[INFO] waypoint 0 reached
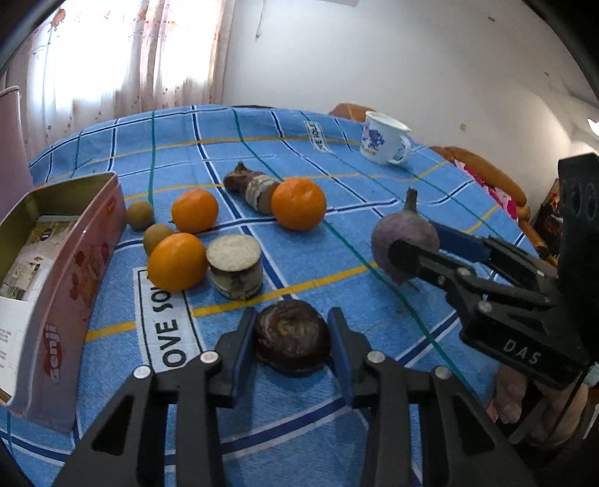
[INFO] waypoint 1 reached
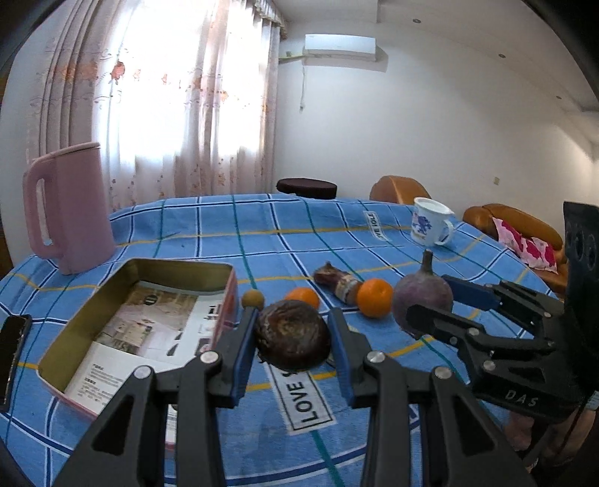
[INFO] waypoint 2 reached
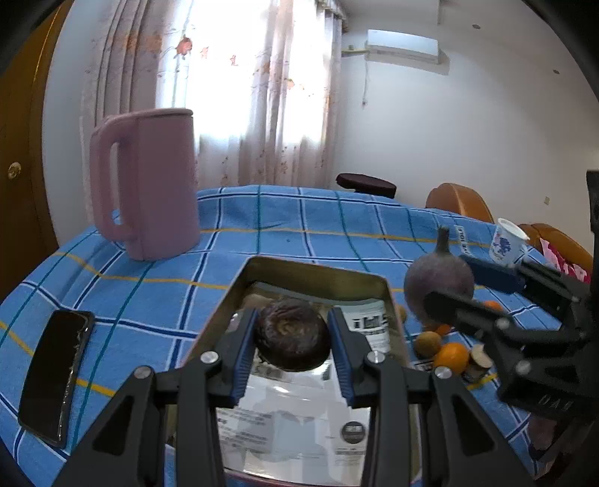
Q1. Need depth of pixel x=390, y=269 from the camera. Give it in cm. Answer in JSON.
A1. {"estimate_cm": 33}

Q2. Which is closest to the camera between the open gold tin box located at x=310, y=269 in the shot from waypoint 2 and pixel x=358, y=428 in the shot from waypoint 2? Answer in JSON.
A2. {"estimate": "pixel x=358, y=428 in the shot from waypoint 2"}

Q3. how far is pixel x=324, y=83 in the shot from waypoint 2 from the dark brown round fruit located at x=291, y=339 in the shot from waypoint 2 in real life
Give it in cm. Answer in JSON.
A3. {"estimate_cm": 243}

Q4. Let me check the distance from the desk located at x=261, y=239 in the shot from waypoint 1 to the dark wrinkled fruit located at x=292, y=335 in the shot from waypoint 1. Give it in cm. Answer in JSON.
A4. {"estimate_cm": 33}

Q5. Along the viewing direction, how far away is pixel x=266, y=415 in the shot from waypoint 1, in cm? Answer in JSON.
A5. {"estimate_cm": 14}

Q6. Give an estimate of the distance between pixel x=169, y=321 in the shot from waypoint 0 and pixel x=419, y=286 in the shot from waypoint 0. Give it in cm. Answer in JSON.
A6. {"estimate_cm": 19}

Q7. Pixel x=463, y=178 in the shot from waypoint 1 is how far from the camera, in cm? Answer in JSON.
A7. {"estimate_cm": 208}

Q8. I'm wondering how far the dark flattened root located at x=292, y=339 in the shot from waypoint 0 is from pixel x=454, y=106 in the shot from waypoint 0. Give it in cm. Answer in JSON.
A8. {"estimate_cm": 319}

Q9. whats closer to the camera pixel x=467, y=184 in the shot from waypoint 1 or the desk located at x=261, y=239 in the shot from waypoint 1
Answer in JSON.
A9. {"estimate": "desk located at x=261, y=239 in the shot from waypoint 1"}

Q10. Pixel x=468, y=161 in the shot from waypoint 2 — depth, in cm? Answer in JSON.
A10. {"estimate_cm": 179}

